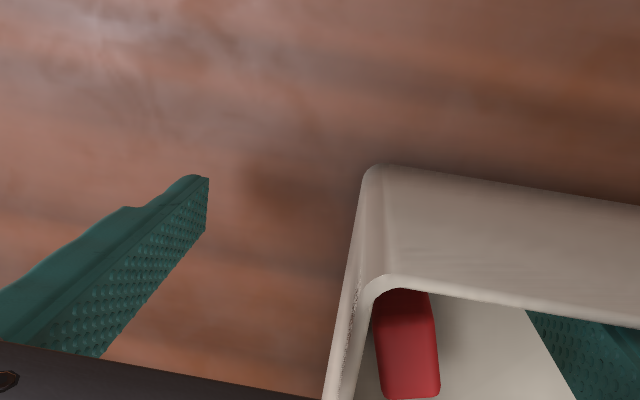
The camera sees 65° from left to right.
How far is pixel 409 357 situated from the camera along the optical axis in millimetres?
225

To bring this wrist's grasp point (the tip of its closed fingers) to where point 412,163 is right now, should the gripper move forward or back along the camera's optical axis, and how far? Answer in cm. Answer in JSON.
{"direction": "forward", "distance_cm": 3.2}

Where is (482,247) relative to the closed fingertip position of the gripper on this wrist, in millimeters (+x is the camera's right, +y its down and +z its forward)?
(33, 2, -54)

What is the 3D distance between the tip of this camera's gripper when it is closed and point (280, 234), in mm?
62

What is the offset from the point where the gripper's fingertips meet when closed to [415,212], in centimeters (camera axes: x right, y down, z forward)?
(1.7, -0.8, -3.3)

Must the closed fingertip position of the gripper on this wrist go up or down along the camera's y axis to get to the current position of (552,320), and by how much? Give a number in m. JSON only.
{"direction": "down", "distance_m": 0.026}

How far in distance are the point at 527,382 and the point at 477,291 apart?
174mm

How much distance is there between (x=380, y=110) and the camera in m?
0.233

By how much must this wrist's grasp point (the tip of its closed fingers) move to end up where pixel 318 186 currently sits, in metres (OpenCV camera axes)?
(-0.017, -0.019, 0.040)

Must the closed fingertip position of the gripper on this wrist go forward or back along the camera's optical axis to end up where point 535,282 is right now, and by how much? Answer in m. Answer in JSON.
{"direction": "back", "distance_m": 0.073}

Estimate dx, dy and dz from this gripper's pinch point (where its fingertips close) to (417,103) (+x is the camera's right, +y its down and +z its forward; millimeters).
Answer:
(28, -57, 23)

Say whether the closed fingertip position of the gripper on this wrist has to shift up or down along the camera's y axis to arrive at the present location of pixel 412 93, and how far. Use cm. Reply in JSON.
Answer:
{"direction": "up", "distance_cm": 6.1}

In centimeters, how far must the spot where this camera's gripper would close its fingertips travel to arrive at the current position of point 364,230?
3.9

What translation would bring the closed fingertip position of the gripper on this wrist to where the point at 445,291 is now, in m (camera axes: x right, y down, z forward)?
(0.015, 0.010, -0.080)

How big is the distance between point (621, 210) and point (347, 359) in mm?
153

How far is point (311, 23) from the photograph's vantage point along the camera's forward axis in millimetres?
223

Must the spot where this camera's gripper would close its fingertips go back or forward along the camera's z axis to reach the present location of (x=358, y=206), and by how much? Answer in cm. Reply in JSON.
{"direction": "forward", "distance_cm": 2.3}

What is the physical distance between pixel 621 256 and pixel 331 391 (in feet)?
0.363

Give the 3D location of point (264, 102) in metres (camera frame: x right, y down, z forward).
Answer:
(-0.026, -0.046, 0.236)

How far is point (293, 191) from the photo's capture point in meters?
0.249
